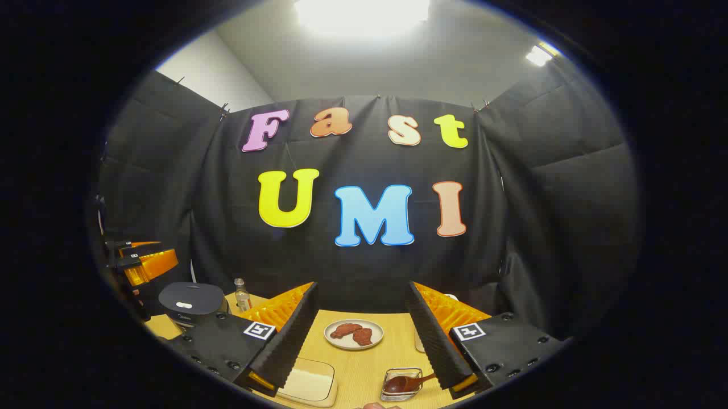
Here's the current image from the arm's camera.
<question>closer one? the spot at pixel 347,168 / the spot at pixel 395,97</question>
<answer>spot at pixel 347,168</answer>
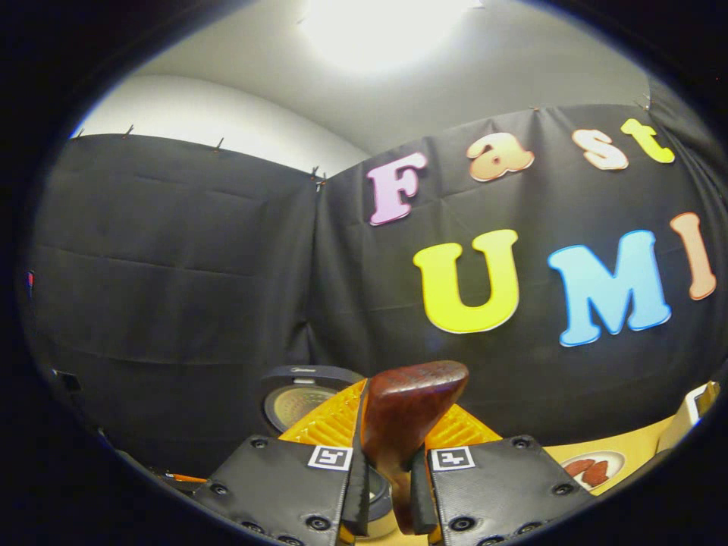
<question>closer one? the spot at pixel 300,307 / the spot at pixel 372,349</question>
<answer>spot at pixel 372,349</answer>
